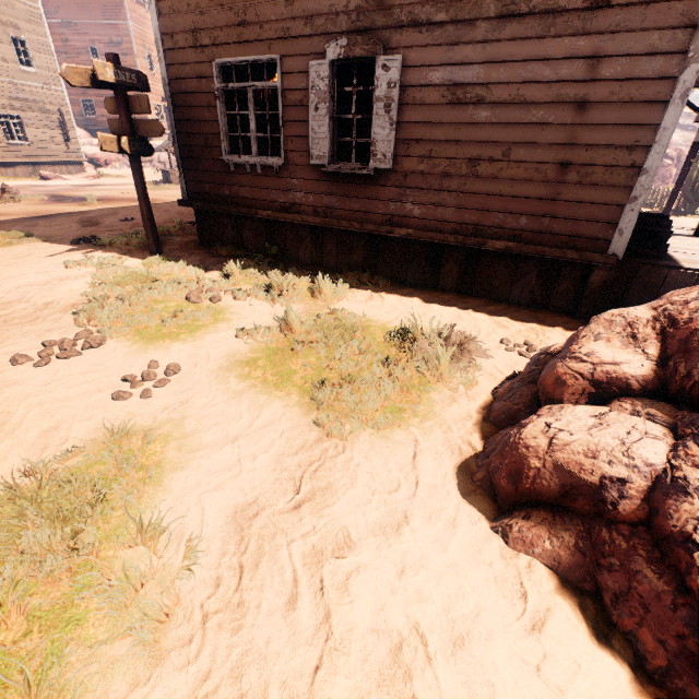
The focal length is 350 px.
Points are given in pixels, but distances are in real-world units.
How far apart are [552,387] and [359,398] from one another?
153cm

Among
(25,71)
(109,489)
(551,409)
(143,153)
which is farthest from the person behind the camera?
(25,71)

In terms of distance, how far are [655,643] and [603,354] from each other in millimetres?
1550

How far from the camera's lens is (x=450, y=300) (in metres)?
5.57

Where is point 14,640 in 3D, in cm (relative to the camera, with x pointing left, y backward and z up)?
(152, -158, -132)

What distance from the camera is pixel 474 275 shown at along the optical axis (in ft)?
18.6

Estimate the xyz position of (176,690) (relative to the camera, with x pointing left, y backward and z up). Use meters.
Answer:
(0.72, -1.45, -1.42)

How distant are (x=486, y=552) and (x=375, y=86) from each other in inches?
228

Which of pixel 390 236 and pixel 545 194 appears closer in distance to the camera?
pixel 545 194

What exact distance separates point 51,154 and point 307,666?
32.1 metres

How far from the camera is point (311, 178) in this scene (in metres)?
6.10

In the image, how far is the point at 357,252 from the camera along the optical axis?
6.44m

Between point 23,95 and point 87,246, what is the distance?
907 inches

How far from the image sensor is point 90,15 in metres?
30.8

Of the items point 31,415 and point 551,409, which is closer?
point 551,409

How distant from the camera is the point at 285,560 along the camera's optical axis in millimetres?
1927

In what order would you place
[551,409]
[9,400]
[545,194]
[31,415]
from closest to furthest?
[551,409] < [31,415] < [9,400] < [545,194]

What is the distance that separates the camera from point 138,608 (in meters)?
1.69

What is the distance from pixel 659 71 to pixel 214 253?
7265mm

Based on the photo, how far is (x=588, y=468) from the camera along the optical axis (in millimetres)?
1866

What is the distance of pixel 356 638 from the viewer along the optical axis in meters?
1.63

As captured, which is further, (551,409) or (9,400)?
(9,400)

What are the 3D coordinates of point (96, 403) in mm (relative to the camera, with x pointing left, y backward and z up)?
(2199, -3039, -470)
